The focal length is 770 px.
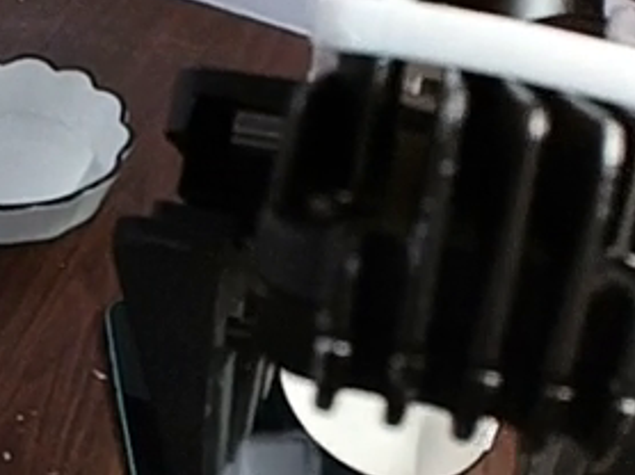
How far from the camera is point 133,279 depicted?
0.435ft

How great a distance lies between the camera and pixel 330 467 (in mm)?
327

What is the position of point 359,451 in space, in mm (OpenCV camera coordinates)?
(19, 93, 328)

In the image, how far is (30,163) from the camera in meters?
0.461

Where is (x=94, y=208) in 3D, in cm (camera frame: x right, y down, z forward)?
(-13.1, -1.8, 44.2)

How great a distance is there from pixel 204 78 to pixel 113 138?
34.4cm

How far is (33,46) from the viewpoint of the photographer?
0.556 meters

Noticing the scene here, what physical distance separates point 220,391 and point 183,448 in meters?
0.013

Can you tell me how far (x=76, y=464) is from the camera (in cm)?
34.6

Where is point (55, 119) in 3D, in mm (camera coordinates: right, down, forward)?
(-170, -80, 482)

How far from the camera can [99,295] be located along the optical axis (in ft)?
1.373

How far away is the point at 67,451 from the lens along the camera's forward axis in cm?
34.9

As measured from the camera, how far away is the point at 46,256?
42.5 cm

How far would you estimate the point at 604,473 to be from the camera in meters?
0.127
